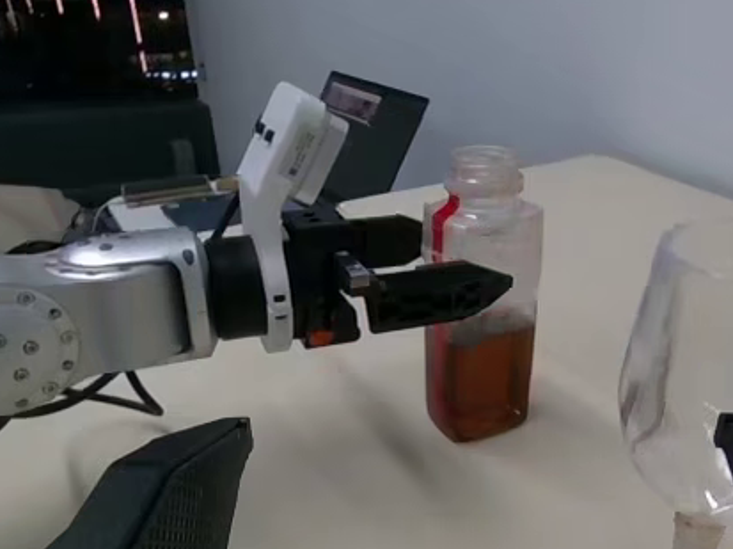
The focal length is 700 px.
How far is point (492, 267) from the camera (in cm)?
33.9
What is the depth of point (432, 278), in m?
0.316
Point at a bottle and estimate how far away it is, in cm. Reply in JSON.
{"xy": [478, 356], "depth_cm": 36.5}
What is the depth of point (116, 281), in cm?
27.3
